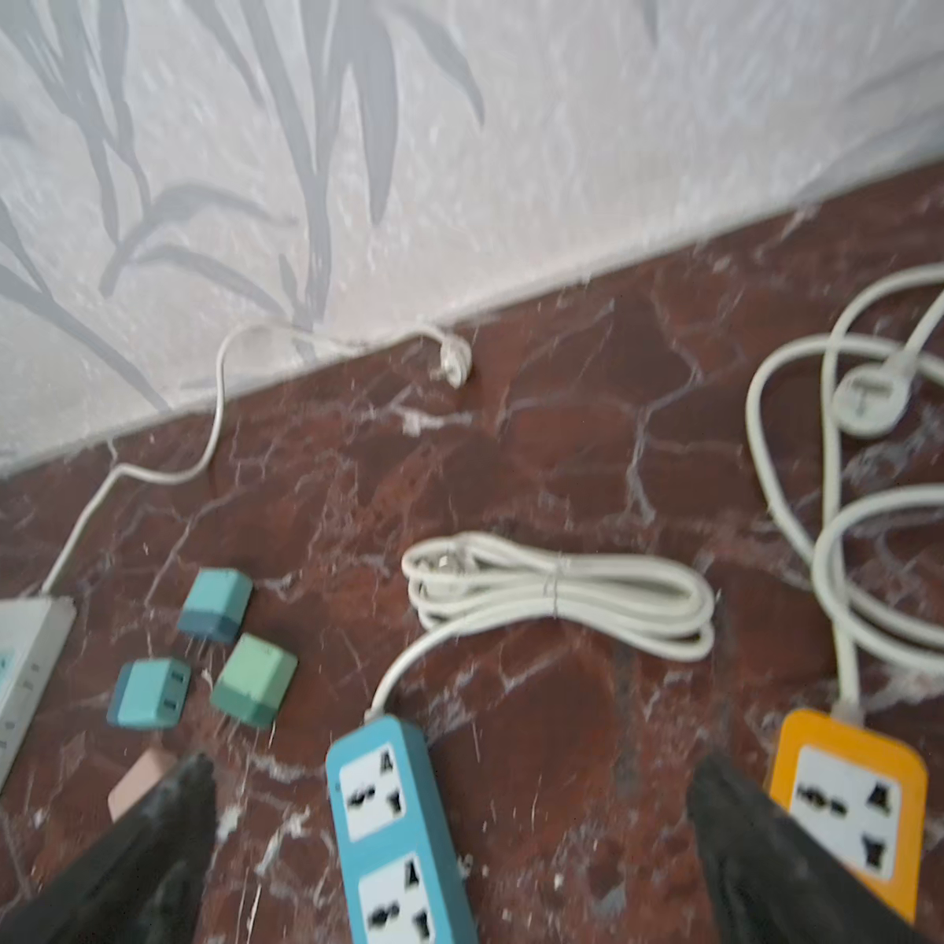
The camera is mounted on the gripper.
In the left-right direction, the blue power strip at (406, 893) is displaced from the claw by 2.1cm left.
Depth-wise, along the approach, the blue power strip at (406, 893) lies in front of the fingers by 8.2cm.
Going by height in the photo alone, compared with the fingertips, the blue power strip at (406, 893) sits lower.
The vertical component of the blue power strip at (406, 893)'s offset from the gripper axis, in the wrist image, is 19.3cm down.
